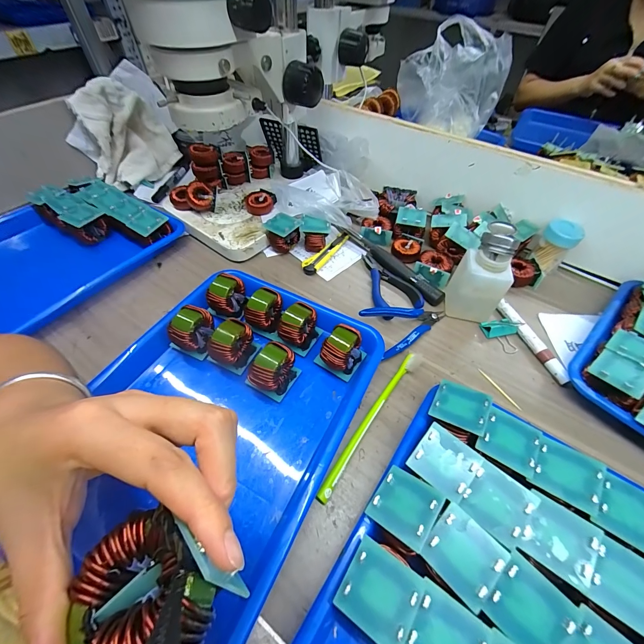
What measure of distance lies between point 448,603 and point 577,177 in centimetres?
51.3

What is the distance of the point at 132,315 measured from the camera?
1.301 feet

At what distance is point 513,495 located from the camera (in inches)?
9.24

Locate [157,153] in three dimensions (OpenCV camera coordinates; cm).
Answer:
(-33.4, -34.2, 61.2)

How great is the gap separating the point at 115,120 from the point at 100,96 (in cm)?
4.0

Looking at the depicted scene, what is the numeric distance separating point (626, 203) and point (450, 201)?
0.219m

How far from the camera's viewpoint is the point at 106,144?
538 mm

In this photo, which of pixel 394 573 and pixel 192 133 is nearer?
pixel 394 573

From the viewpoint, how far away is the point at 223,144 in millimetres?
624

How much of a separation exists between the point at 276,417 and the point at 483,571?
0.205 m

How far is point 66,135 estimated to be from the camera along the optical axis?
539 millimetres

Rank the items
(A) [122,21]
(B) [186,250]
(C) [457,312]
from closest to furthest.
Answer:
(C) [457,312]
(B) [186,250]
(A) [122,21]

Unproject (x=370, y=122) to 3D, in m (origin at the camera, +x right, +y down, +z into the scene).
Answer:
(0.084, -0.344, 0.520)

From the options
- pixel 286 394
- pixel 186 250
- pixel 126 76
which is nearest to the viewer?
pixel 286 394

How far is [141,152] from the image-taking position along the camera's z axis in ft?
1.911

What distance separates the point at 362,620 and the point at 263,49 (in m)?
0.571

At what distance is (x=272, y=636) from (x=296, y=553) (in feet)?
0.164

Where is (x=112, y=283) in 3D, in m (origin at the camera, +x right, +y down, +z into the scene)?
(-0.295, -0.054, 0.424)

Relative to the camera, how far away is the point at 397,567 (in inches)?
8.05

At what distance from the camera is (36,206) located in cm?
48.0

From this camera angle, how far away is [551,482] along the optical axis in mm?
247

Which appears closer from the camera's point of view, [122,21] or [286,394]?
[286,394]
